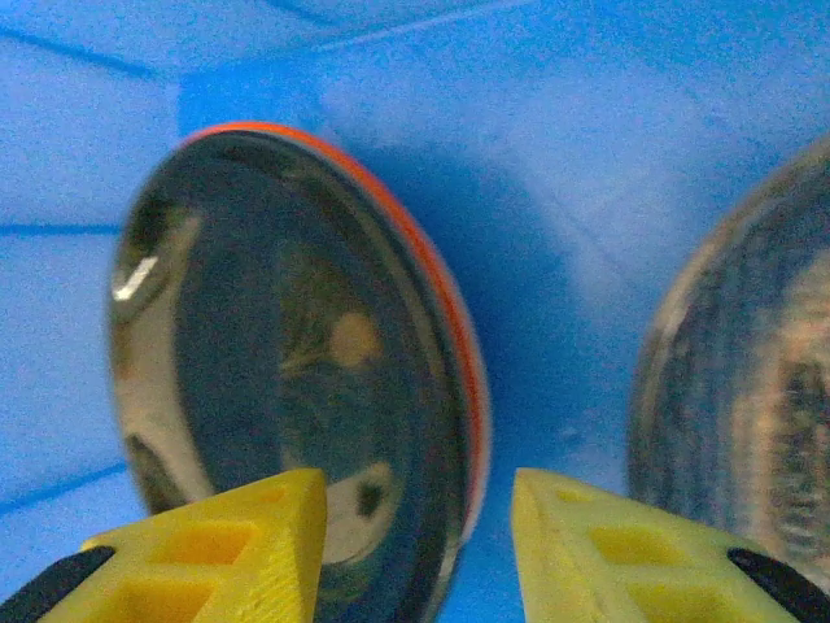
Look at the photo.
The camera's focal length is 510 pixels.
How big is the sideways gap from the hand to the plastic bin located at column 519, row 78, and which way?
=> Right by 2.4 cm
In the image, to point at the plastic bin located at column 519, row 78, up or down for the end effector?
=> Up
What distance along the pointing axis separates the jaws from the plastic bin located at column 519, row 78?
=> 6.6 cm
